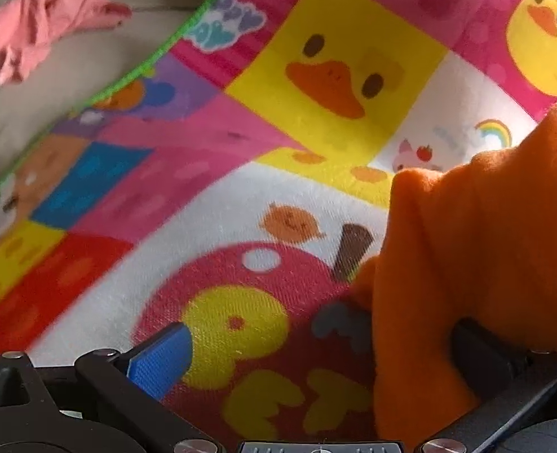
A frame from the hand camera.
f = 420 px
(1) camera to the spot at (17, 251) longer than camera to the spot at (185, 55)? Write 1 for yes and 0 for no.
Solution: 0
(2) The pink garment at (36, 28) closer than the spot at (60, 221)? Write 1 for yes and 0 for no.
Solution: 0
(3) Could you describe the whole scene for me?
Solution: A gripper with dark fingers reaches over a brightly patterned surface printed with cartoon pictures, including a duck face and a rainbow. A soft orange fabric item stands at the right, by one of the gripper's fingers. Some pink cloth lies on a pale surface in the top left corner.
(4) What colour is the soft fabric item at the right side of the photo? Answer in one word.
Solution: Orange
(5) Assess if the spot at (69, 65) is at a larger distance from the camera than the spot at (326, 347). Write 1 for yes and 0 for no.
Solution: 1
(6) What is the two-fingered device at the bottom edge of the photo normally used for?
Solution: Grasping and holding objects
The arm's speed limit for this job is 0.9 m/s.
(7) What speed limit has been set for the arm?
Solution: The arm's speed limit is set to 0.9 m/s.
